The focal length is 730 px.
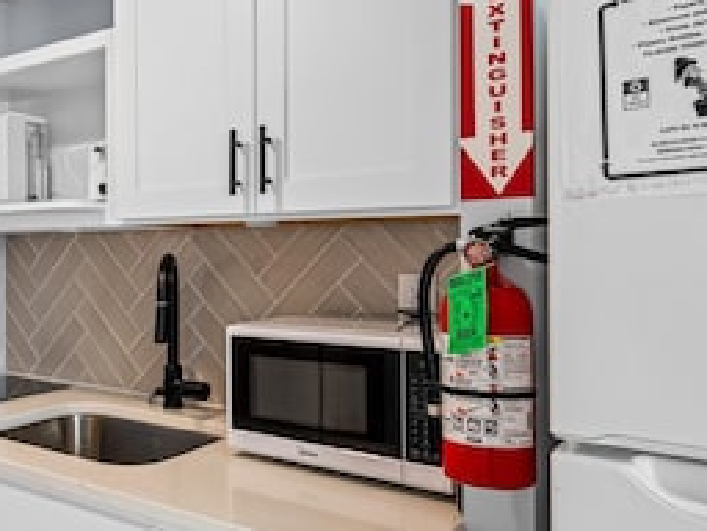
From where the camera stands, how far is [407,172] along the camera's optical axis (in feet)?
4.57

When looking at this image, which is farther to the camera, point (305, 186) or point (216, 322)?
point (216, 322)

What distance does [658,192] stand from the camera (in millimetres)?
838

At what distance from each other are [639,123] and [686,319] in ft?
0.66

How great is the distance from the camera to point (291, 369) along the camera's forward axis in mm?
1513

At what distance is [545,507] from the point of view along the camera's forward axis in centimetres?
113

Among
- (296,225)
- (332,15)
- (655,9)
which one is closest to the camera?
(655,9)

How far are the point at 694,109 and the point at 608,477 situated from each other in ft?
1.25

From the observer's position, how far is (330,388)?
1.46 meters

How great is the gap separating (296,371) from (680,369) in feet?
2.66

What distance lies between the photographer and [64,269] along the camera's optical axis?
224 cm

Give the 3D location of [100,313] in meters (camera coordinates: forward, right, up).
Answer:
(2.17, -0.80, -0.15)

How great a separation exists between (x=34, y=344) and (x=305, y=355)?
1285 millimetres

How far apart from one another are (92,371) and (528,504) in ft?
4.95

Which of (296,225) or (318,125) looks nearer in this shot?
(318,125)

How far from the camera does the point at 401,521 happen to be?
1.23 metres

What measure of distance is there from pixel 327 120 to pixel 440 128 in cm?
23

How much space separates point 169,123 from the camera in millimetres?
1631

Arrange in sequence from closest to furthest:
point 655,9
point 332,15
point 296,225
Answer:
point 655,9 → point 332,15 → point 296,225

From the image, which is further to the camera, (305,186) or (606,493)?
(305,186)

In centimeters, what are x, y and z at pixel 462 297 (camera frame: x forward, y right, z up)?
(104, 13, -4)

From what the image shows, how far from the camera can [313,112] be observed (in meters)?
1.48

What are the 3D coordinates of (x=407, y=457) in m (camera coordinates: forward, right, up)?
(1.38, 0.08, -0.34)
